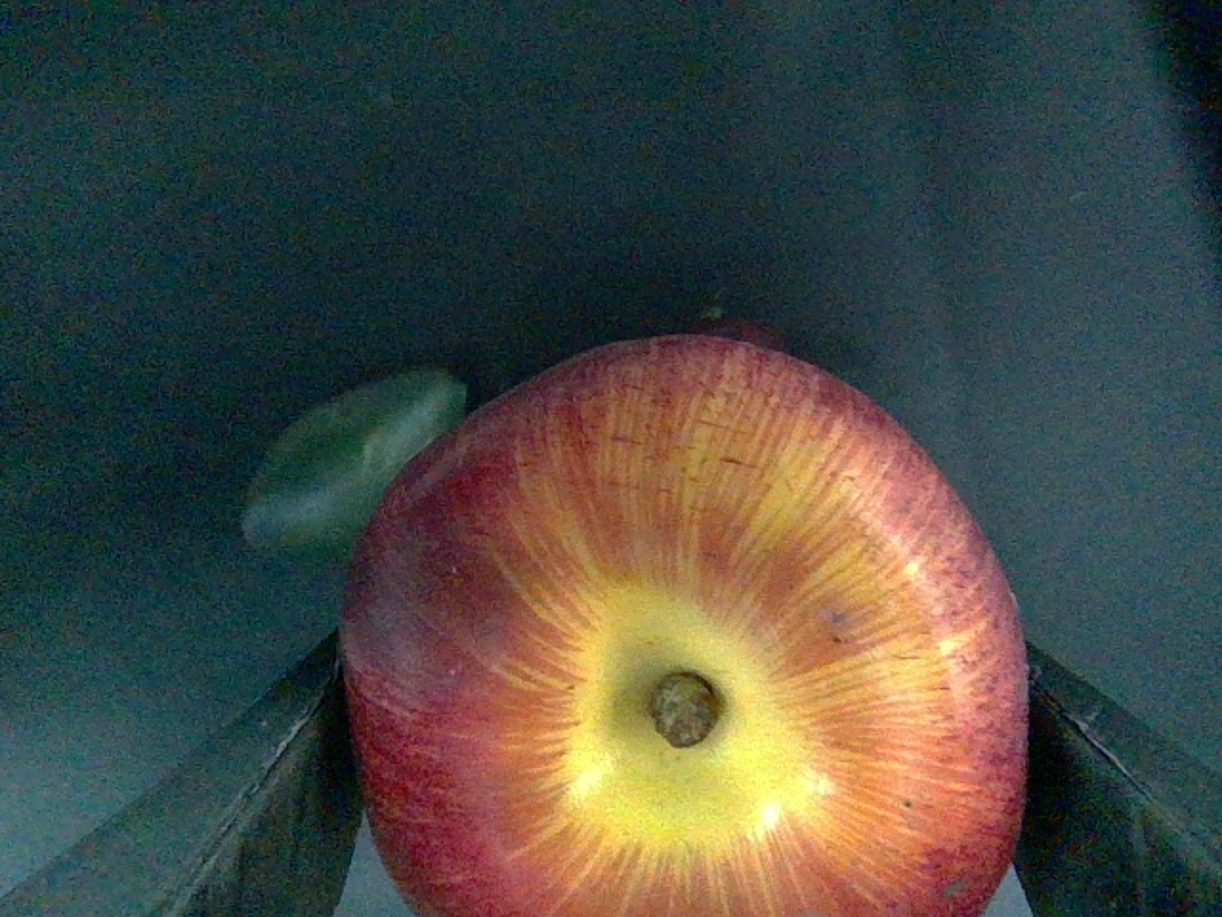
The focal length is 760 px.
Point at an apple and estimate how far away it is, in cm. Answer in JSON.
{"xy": [680, 639], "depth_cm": 6.8}
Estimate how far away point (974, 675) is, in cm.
6.6
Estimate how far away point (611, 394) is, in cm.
6.9
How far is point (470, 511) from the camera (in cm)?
6.8
